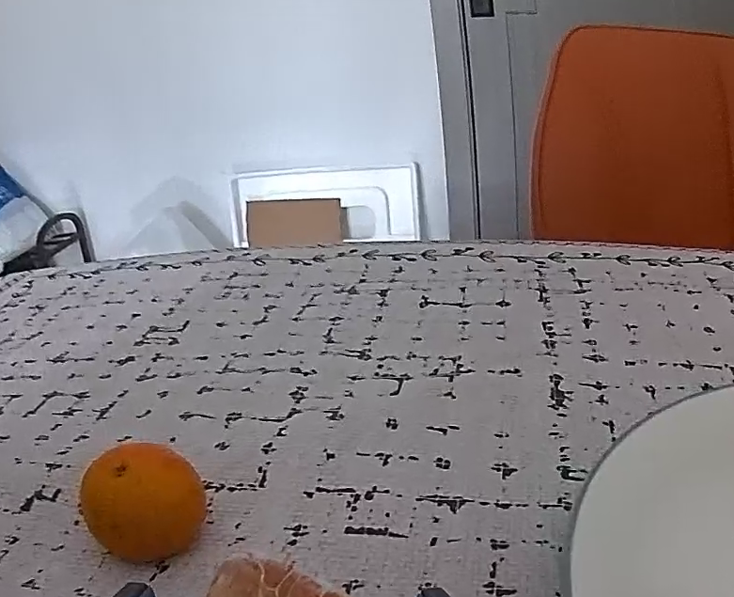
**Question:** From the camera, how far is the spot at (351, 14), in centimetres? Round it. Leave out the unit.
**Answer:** 156

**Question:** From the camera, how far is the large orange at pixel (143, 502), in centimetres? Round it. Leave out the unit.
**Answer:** 20

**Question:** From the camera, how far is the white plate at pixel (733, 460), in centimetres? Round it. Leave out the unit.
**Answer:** 20

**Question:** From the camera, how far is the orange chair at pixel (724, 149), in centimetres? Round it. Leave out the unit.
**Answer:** 68

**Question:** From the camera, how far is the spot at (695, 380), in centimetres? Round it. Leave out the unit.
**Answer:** 29

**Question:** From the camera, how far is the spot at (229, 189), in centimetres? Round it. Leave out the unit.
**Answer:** 178

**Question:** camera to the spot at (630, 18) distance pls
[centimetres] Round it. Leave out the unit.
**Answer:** 144

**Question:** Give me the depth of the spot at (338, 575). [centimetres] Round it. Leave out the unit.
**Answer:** 20

